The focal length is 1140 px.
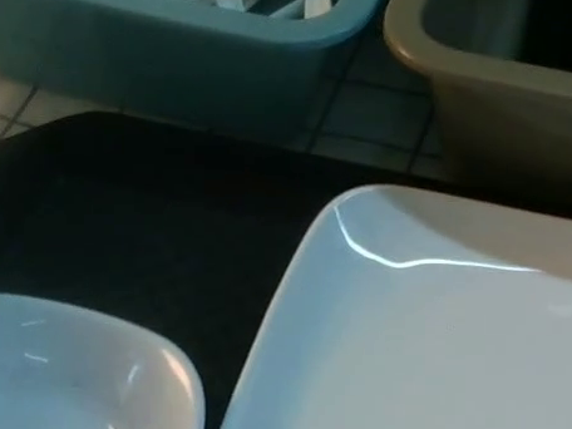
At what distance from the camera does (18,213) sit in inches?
20.09

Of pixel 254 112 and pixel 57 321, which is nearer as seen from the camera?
pixel 57 321

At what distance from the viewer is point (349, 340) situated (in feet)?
1.515

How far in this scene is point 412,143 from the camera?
1.817 ft

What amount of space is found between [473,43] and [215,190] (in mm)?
140

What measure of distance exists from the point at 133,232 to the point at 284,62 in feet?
0.329

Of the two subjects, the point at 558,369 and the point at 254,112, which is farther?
the point at 254,112

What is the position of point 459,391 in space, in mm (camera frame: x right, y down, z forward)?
(68, 69, 445)

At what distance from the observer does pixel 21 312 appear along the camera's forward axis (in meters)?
0.438

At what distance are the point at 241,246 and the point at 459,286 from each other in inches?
3.76

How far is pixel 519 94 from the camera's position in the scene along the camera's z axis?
44.6 centimetres

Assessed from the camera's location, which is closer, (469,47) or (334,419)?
(334,419)

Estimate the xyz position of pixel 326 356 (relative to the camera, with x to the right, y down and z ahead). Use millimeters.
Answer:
(16, 57, 455)

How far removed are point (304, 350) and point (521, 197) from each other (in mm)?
129

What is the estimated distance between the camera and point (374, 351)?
45.9cm

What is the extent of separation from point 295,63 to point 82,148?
0.379 feet

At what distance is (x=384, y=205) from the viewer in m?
0.484

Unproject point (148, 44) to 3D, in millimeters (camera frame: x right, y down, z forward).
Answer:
(-60, -74, 500)

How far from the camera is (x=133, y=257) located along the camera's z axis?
0.496 metres

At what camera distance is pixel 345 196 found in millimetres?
482
